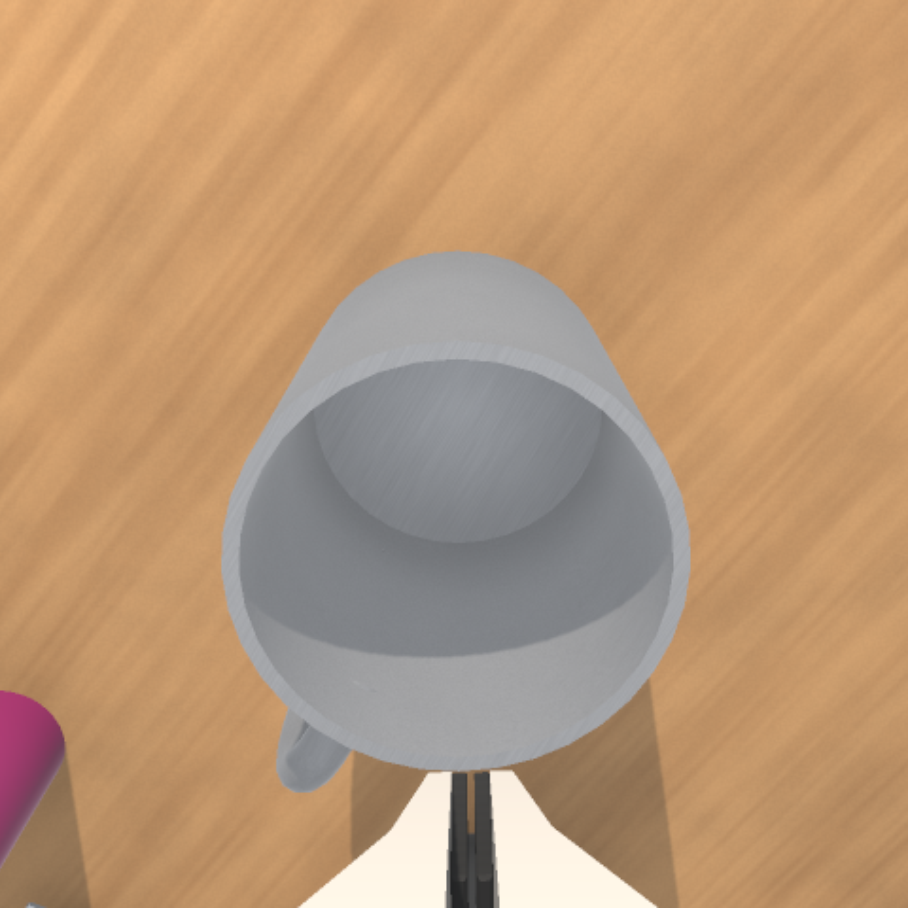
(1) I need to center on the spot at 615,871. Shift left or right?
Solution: right
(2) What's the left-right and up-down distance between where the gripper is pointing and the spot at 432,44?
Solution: left: 0.7 cm and up: 9.9 cm
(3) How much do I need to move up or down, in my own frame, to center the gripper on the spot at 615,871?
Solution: down: 14.0 cm
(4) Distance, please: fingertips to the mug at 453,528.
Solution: about 15.8 cm
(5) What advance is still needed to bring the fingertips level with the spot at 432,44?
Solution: about 15.9 cm
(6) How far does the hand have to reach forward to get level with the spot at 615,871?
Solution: about 16.2 cm
